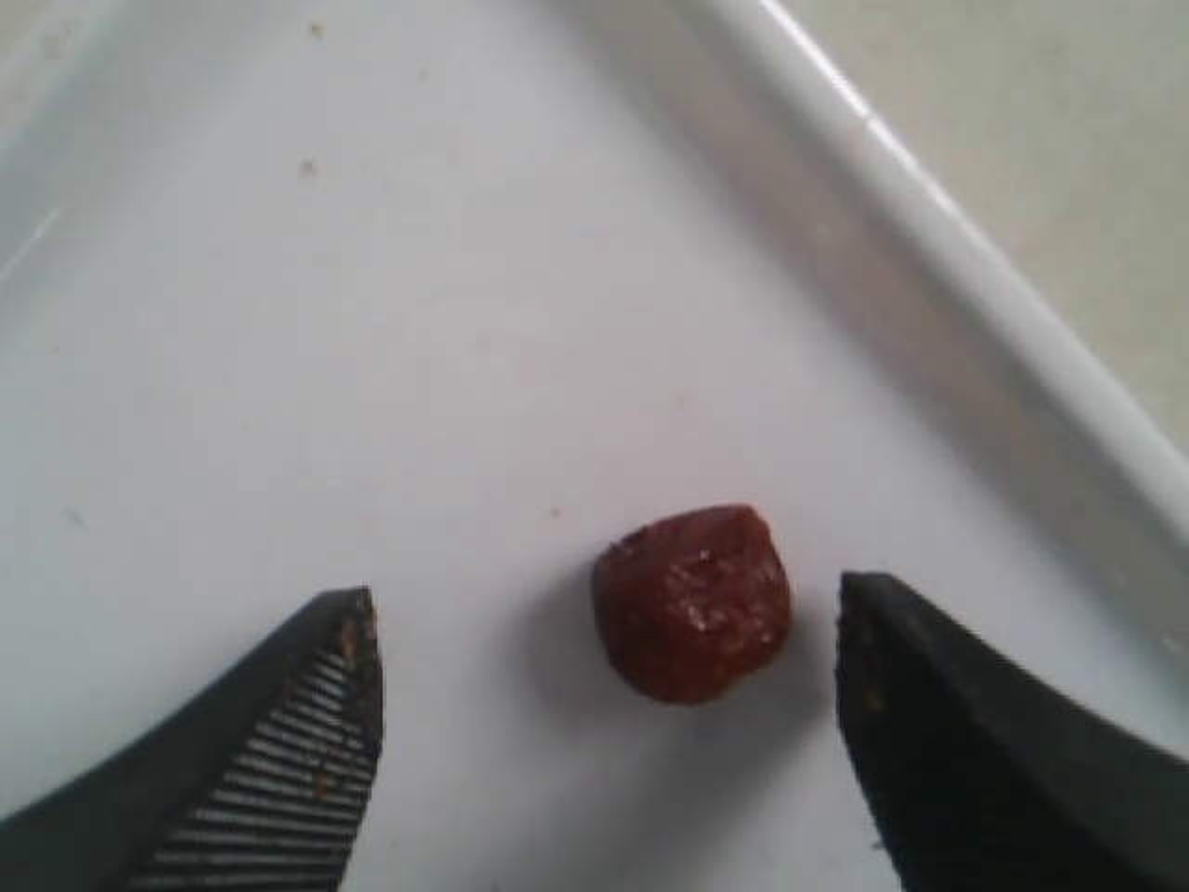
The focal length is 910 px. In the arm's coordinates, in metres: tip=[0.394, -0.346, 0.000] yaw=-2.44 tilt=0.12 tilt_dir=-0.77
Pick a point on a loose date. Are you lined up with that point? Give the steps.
Loose date: pixel (692, 603)
Spot straight below the gripper: (603, 648)
Gap right in the picture ≈ 0.011 m
Gap up in the picture ≈ 0.009 m
Picture right, in the arm's axes = (cos(yaw), sin(yaw)) = (cos(-2.44), sin(-2.44)) = (-0.764, -0.645)
Picture up, in the arm's axes = (-sin(yaw), cos(yaw)) = (0.645, -0.764)
Move = gap right × picture right + gap up × picture up = 0.011 × (-0.764, -0.645) + 0.009 × (0.645, -0.764) = (-0.003, -0.014) m
New position = tip + move = (0.394, -0.346) + (-0.003, -0.014) = (0.391, -0.360) m
Distance to move = √((-0.003)² + (-0.014)²) = 0.014 m
Lined up (within 0.02 m)? 0.014 < 0.02, so yes
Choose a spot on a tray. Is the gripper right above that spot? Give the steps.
Tray: pixel (892, 186)
Spot straight below the gripper: (603, 648)
Gap right in the picture ≈ 0.035 m
Gap up in the picture ≈ 0.059 m
Picture right, in the arm's axes = (cos(yaw), sin(yaw)) = (cos(-2.44), sin(-2.44)) = (-0.764, -0.645)
Picture up, in the arm's axes = (-sin(yaw), cos(yaw)) = (0.645, -0.764)
Move = gap right × picture right + gap up × picture up = 0.035 × (-0.764, -0.645) + 0.059 × (0.645, -0.764) = (0.011, -0.068) m
New position = tip + move = (0.394, -0.346) + (0.011, -0.068) = (0.405, -0.414) m
Distance to move = √(0.011² + (-0.068)²) = 0.069 m
Lined up (within 0.02 m)? 0.069 ≥ 0.02, so no
